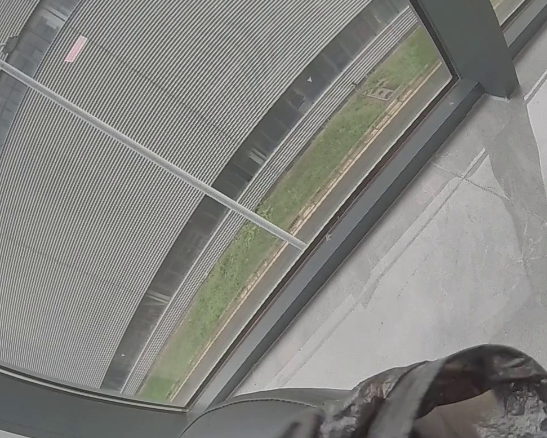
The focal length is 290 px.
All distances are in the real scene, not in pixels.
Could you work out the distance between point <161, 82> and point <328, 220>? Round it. 20 in
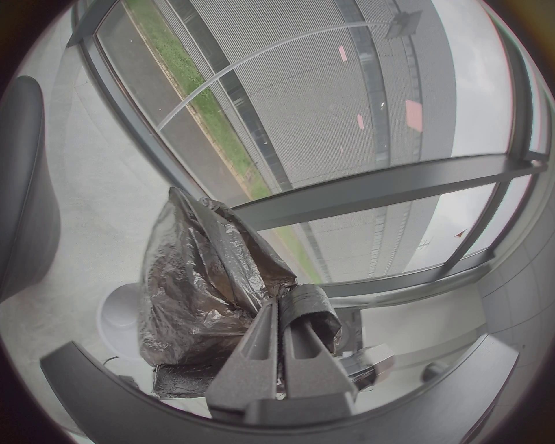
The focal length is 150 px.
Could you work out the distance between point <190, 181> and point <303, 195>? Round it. 24 in
